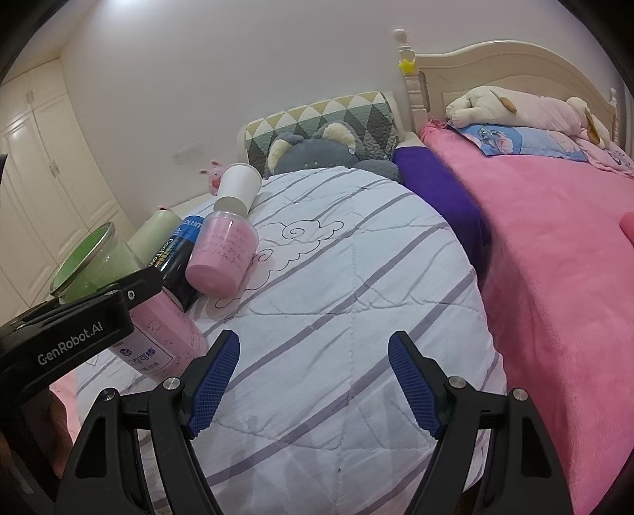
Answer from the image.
From the lens, point (135, 327) is about 124 millimetres away.
Point (396, 455) appears at a camera distance of 96 millimetres.
In camera coordinates, point (480, 378) has a depth of 122 millimetres.
From the viewpoint of this photo, point (382, 283) is 185 millimetres away.
The distance from point (355, 161) to point (480, 378) is 840 millimetres.
